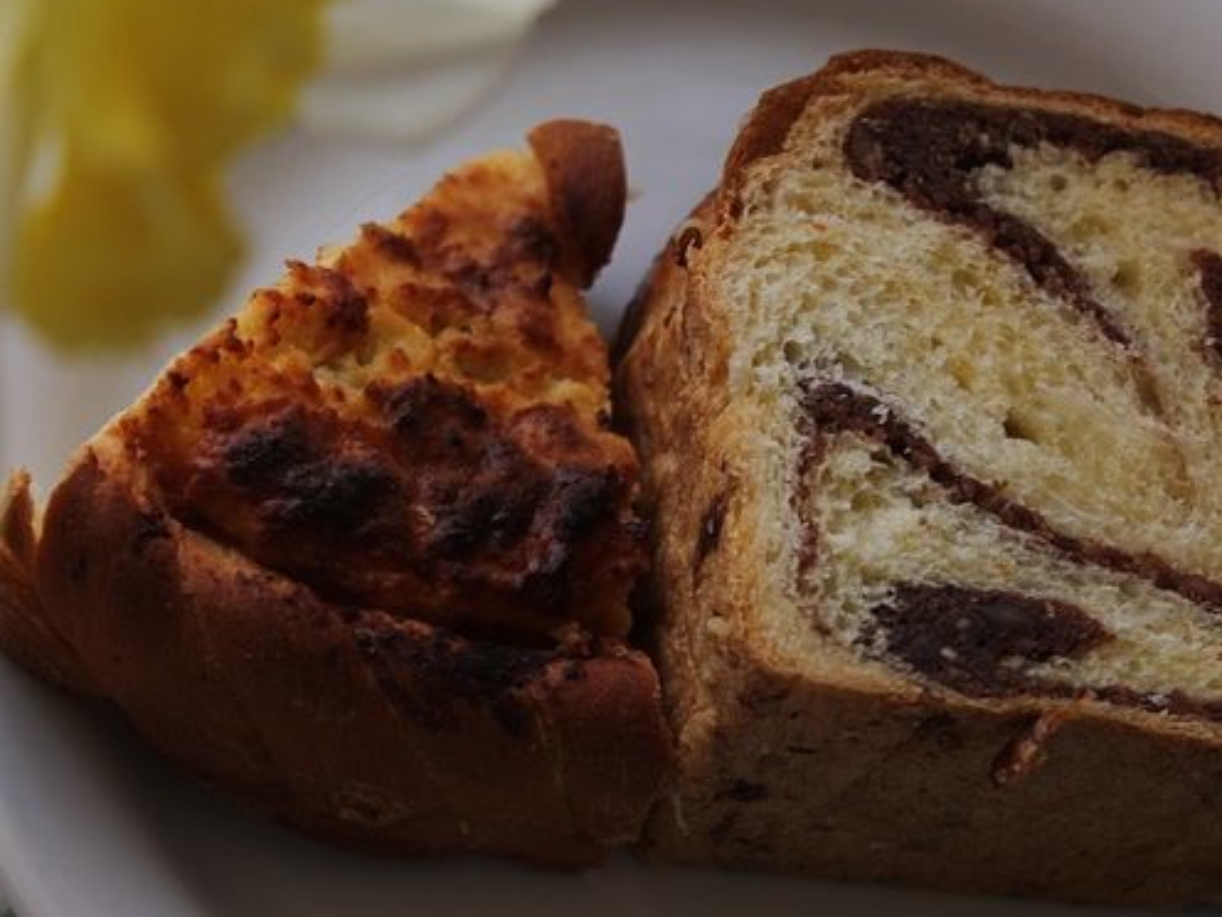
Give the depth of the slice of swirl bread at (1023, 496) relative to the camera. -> 14.2 inches
